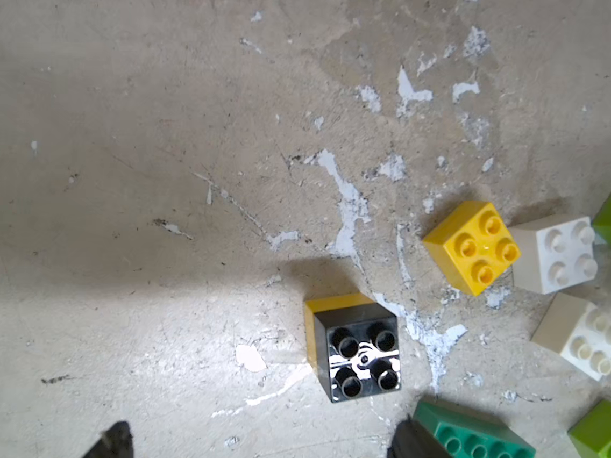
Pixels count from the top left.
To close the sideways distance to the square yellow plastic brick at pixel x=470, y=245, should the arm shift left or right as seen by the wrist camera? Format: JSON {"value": "right"}
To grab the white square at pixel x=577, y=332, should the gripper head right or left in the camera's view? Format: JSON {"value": "right"}
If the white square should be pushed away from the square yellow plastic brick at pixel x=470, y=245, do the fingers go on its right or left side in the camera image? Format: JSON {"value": "left"}
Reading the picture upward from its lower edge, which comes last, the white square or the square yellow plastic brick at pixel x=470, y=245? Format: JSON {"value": "the square yellow plastic brick"}
